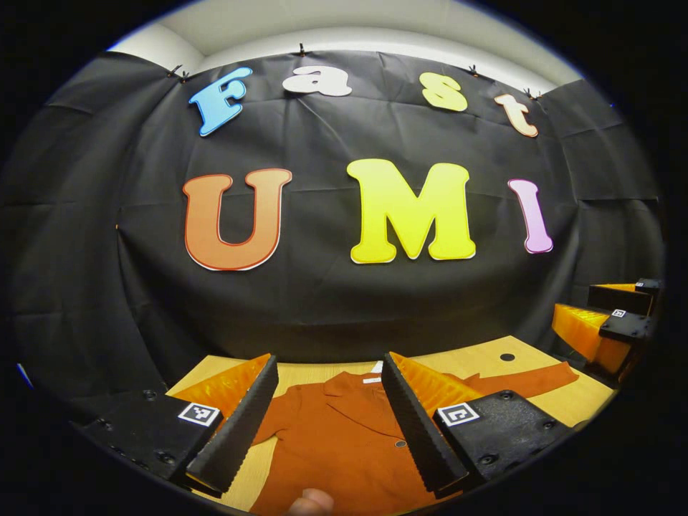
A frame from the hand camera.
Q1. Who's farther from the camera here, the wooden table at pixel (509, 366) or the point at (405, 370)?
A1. For the wooden table at pixel (509, 366) versus the point at (405, 370), the deeper object is the wooden table at pixel (509, 366).

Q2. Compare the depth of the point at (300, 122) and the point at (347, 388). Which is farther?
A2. Comparing the point at (300, 122) with the point at (347, 388), the object at greater depth is the point at (300, 122).

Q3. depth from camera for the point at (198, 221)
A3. In this image, the depth of the point at (198, 221) is roughly 49.8 cm.

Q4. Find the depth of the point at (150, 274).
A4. As far as I can tell, the point at (150, 274) is 48.7 cm from the camera.

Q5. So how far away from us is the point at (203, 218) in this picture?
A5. The camera's distance to the point at (203, 218) comes out to 50.1 cm.

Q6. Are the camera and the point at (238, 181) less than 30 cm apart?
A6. nope

